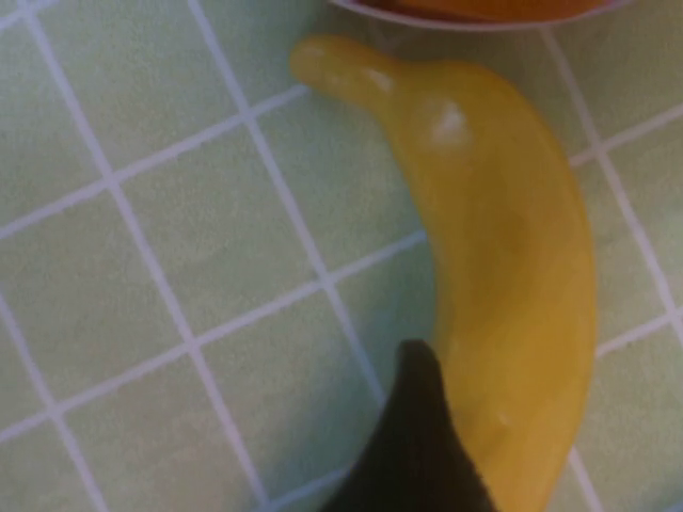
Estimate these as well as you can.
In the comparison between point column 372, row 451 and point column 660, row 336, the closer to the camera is point column 372, row 451.
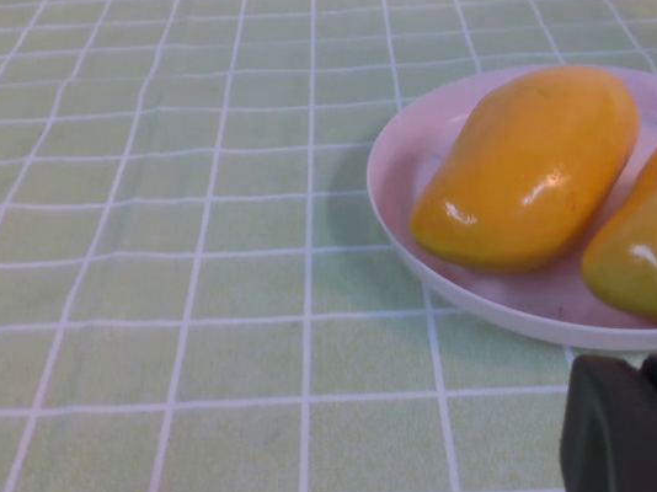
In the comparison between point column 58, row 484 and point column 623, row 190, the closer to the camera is point column 58, row 484.
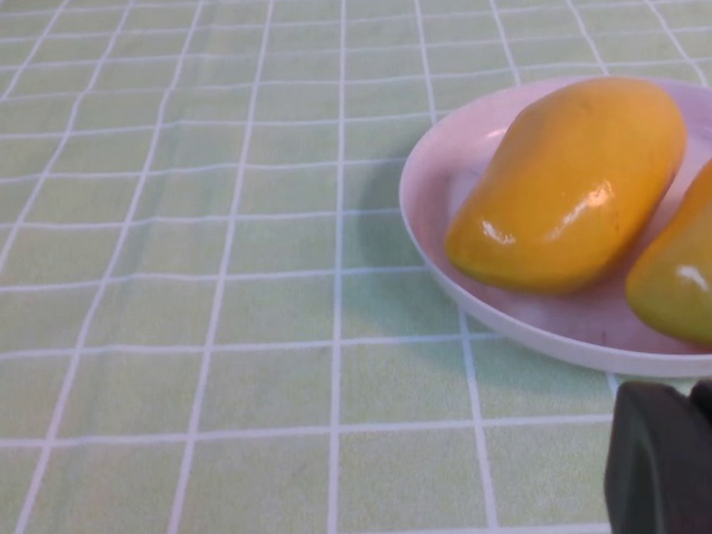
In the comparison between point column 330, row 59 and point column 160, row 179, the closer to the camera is point column 160, row 179.
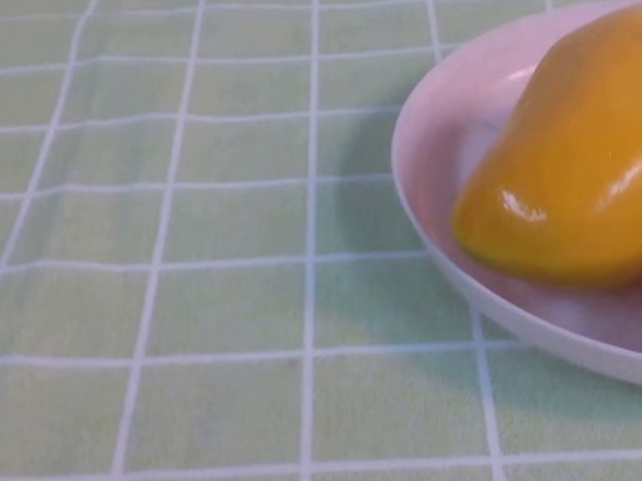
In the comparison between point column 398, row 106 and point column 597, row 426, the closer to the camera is point column 597, row 426.
